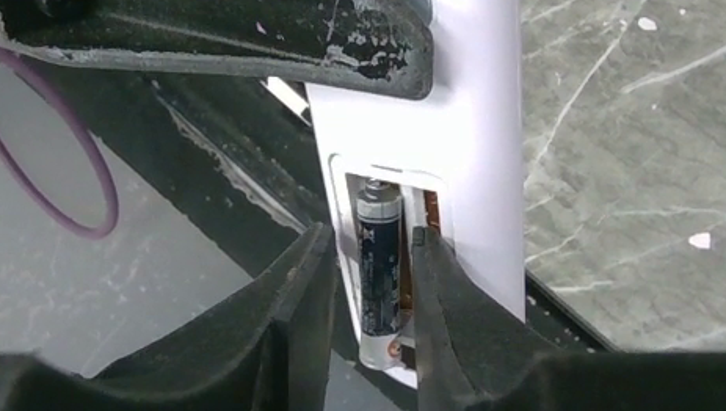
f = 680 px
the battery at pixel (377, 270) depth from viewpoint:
150 millimeters
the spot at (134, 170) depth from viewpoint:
441 millimeters
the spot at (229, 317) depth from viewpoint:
92 millimeters
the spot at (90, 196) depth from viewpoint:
466 millimeters
